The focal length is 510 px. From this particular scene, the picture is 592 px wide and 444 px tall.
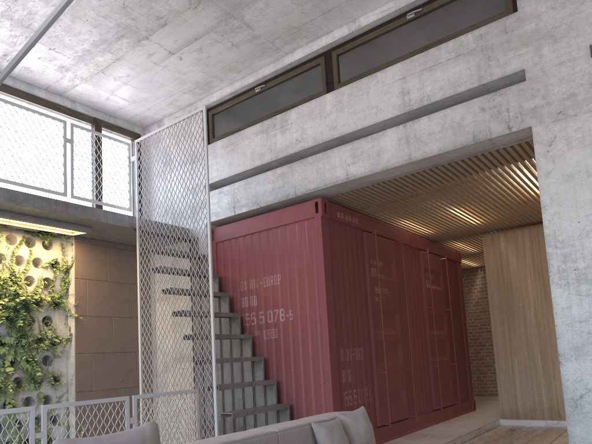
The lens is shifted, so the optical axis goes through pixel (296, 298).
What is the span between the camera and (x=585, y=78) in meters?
4.38

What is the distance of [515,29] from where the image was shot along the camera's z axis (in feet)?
15.6

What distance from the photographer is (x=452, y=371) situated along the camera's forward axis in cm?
906

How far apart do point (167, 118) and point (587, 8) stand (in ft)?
18.7

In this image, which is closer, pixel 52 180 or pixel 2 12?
pixel 2 12

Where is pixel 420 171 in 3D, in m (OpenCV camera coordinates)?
(1.37, -1.41, 5.62)

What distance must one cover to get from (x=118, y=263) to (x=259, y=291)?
7.29 feet

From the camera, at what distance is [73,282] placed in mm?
6780

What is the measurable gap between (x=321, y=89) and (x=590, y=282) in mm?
3803

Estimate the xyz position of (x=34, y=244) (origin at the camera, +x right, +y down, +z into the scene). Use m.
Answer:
(-3.40, -0.70, 6.60)

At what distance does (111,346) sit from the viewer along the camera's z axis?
7094 millimetres

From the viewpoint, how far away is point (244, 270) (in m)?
6.86

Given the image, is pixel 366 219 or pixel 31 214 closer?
pixel 31 214

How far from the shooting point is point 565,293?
438 centimetres

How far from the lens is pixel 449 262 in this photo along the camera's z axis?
958 centimetres

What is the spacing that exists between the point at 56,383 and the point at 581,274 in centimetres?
600

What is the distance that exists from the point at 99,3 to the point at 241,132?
2204mm

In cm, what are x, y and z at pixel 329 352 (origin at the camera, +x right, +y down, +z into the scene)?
(39, 63, 593)

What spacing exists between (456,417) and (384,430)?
8.53 feet

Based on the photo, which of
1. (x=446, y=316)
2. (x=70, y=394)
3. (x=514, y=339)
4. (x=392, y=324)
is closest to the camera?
(x=70, y=394)

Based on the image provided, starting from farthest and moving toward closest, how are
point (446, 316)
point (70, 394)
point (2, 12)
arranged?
point (446, 316) → point (70, 394) → point (2, 12)

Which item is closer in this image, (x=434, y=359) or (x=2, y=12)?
(x=2, y=12)

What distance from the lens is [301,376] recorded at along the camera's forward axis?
618cm
